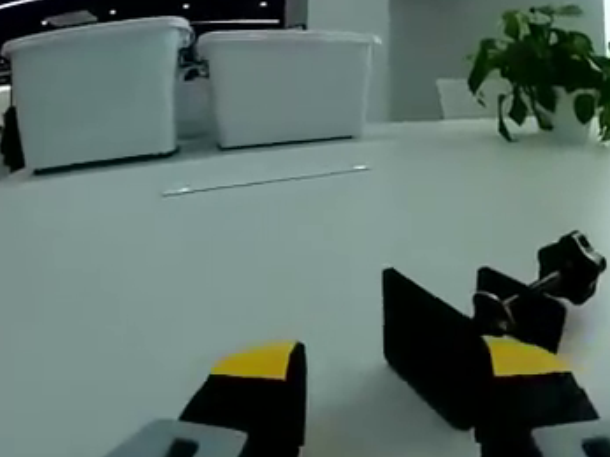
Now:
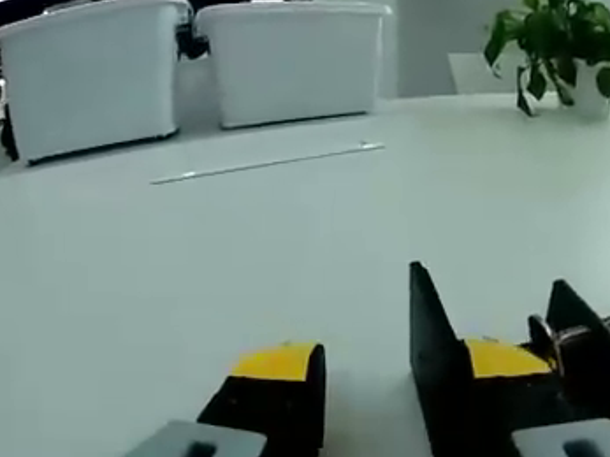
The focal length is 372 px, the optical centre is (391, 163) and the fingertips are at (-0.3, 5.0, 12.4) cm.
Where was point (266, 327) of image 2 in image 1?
[251, 329]
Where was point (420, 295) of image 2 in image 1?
[394, 295]
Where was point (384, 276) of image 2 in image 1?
[362, 278]
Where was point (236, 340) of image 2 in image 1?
[224, 340]
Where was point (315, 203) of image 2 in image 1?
[305, 217]
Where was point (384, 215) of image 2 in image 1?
[365, 228]
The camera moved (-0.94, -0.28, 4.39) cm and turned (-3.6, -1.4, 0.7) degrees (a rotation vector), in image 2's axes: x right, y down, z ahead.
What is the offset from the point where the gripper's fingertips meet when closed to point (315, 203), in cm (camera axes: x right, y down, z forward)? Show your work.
In image 1: (305, 217)
Lens distortion: small
Without the rotation = (305, 217) rotated by (3.6, 1.4, -0.7) degrees = (316, 194)
Parallax in y = 194 - 203 = -9 px, too small to triangulate
Depth ≈ 30.4 cm
Right of the camera = (x - centre x) × depth / focal length = (315 - 391) × 30.4 / 372 = -6.2 cm
Down from the camera = (y - centre y) × depth / focal length = (203 - 163) × 30.4 / 372 = 3.3 cm
Offset = (right, down, depth) - fingertips = (-6.2, 3.3, 30.4) - (-0.3, 5.0, 12.4) = (-5.9, -1.7, 18.0) cm
Between the fingers? no
